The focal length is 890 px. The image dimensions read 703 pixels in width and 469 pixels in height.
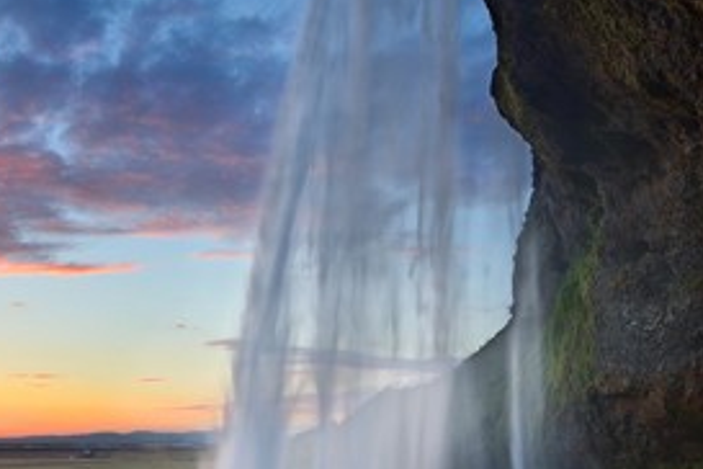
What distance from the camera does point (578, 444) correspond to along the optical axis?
155ft

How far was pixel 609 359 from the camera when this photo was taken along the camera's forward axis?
4253 cm

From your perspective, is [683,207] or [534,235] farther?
[534,235]

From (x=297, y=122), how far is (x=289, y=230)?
5.91m

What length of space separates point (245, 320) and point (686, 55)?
25285 mm

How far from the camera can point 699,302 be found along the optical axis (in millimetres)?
37145

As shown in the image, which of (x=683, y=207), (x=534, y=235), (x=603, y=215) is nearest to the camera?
(x=683, y=207)

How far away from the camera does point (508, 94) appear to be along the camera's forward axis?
45.0 meters

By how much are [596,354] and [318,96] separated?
19022 millimetres

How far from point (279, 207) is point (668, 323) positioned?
1949 cm

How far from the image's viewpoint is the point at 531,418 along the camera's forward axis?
54.2 metres

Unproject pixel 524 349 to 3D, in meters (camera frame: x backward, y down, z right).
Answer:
(-58.76, 7.47, 10.92)

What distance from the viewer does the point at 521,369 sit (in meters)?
58.2

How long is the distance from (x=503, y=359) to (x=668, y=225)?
92.2ft

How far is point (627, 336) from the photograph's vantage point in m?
41.5

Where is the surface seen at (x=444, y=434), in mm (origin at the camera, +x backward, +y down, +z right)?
(-63490, 14185, 6443)

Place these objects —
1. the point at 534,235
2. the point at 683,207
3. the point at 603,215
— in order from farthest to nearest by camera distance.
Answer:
the point at 534,235 > the point at 603,215 > the point at 683,207

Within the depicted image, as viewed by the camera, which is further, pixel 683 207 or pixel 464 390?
pixel 464 390

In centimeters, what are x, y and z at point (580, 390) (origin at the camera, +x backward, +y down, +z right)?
(-4611, 792, 1137)

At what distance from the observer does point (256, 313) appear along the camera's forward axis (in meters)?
45.4

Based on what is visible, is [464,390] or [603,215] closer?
[603,215]

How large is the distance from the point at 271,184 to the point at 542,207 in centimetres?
1938

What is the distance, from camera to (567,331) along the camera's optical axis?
51.0 m
